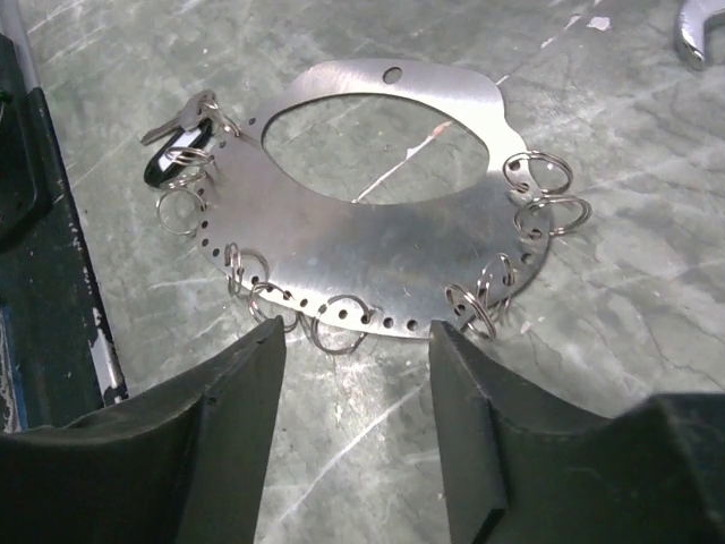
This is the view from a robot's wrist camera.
- depth at the black base rail seen at x=1, y=249: 30cm
- depth at the black fob seen at x=177, y=153: 26cm
- left or right the black fob seen at x=177, y=153: left
- the black base rail seen at x=1, y=249 horizontal side vs hand: left
